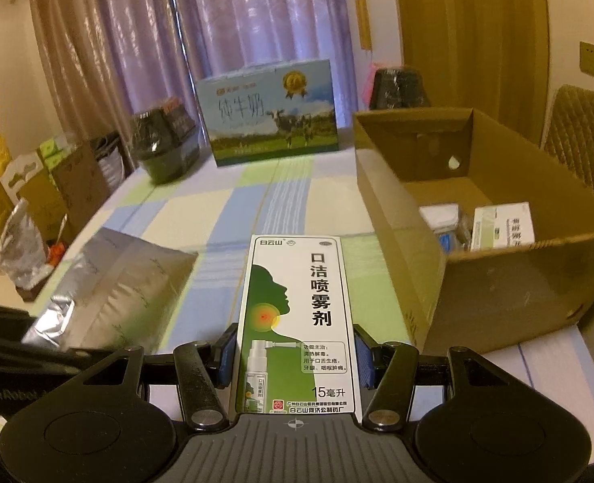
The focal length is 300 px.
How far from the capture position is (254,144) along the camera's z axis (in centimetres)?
61.9

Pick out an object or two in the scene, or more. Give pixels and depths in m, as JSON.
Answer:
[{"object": "cardboard box", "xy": [510, 277], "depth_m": 0.168}, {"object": "milk carton", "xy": [272, 112], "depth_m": 0.571}, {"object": "white packet", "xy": [502, 225], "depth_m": 0.271}, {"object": "dark wrapped bowl", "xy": [165, 144], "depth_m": 0.580}]

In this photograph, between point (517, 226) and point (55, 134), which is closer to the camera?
point (517, 226)

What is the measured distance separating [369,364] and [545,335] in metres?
0.267

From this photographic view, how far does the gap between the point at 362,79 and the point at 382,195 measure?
44.05 inches

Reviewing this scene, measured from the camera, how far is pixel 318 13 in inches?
44.77

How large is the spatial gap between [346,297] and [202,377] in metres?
0.081

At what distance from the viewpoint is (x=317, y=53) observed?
1.268 metres

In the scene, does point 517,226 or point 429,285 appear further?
point 517,226

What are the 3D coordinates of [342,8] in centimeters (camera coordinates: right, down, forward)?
(21.9, -111.8, 112.8)

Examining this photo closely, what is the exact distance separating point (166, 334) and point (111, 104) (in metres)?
1.646

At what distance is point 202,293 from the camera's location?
0.357 metres

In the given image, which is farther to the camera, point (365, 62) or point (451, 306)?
point (365, 62)

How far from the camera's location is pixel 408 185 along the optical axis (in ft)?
1.564

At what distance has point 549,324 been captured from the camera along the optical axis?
212 millimetres

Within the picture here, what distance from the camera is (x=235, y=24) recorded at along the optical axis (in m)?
1.213

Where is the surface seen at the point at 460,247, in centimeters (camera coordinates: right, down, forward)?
(16.8, 0.5, 28.0)

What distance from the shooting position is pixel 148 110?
22.03 inches
